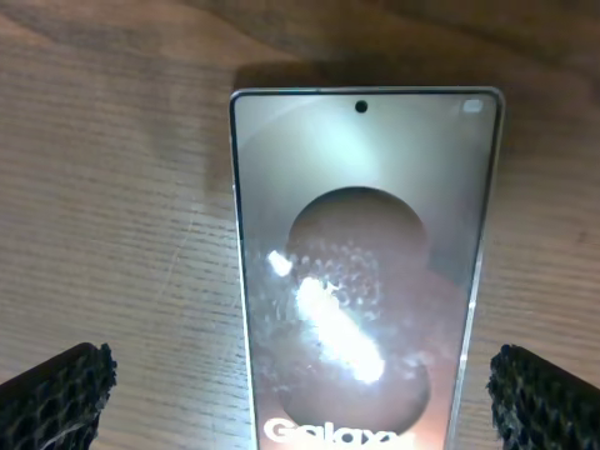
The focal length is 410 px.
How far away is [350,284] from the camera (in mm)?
135

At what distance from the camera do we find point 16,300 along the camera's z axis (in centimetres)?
15.8

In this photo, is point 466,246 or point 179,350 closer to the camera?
point 466,246

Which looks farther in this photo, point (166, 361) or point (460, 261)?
point (166, 361)

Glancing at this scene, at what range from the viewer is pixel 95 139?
0.13m

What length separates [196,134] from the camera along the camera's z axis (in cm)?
12.9

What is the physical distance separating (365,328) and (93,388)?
8.5cm

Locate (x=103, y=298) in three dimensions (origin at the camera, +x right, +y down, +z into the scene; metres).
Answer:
(-0.075, 0.028, 0.154)

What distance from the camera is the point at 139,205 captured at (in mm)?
139

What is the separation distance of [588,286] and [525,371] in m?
0.07

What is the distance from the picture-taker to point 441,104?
114 millimetres

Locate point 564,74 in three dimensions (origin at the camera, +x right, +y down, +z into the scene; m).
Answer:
(0.075, -0.043, 0.114)

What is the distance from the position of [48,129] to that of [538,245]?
0.17m

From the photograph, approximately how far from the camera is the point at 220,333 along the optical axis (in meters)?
0.16

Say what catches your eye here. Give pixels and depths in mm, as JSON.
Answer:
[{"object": "phone", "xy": [361, 261], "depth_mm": 132}]

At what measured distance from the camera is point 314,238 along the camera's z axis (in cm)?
13.0

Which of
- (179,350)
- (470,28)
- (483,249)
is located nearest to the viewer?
(470,28)

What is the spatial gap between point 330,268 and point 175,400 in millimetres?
94
